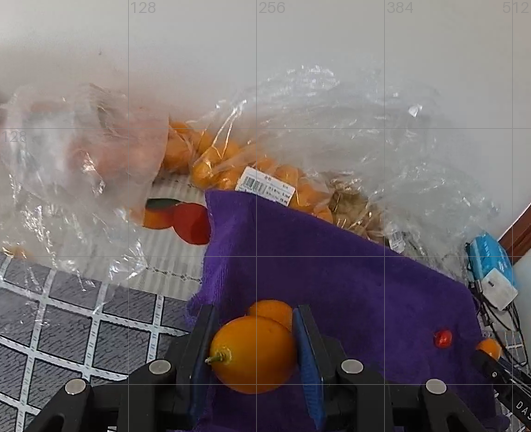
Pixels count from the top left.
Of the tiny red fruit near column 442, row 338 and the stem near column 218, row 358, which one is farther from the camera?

the tiny red fruit

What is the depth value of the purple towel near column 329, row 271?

27.7 cm

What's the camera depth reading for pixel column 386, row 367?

21.9 cm

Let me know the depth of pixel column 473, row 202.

32.9 cm

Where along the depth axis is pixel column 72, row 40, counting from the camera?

25.1 cm

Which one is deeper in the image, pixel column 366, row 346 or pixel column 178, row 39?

pixel column 178, row 39

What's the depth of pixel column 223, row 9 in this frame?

25.9 cm

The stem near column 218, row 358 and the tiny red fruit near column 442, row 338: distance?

28.4 cm

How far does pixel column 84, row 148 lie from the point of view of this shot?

19.5 cm

